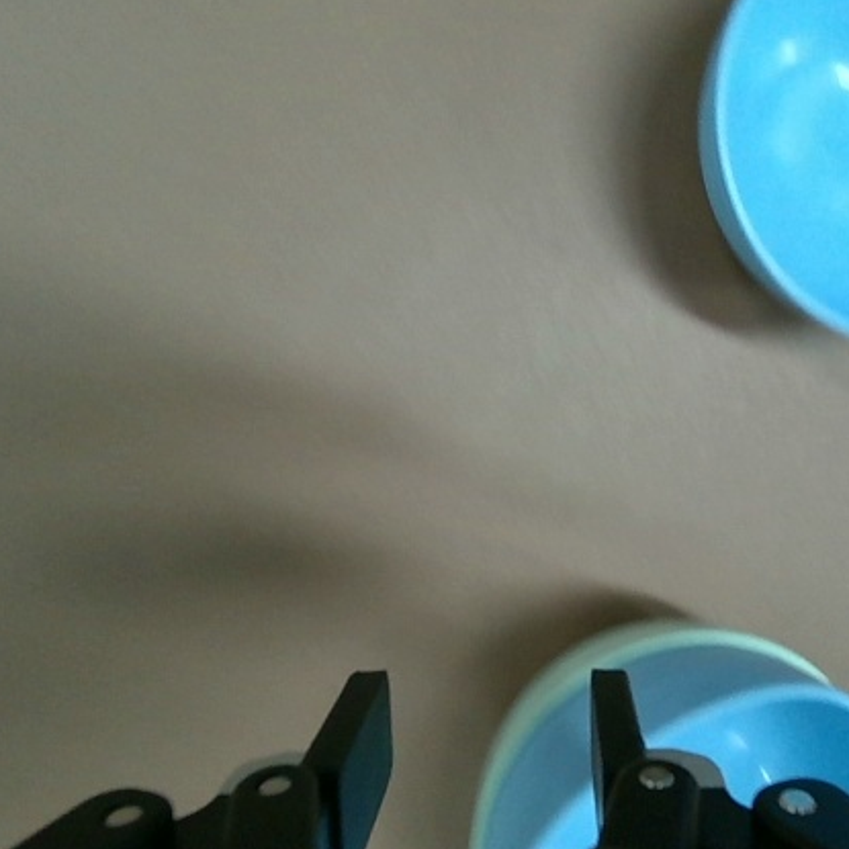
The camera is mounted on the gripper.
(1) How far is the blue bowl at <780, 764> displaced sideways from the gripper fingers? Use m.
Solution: right 0.095
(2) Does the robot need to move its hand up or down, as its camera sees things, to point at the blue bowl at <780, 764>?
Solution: down
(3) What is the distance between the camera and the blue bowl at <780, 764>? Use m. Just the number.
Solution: 0.278
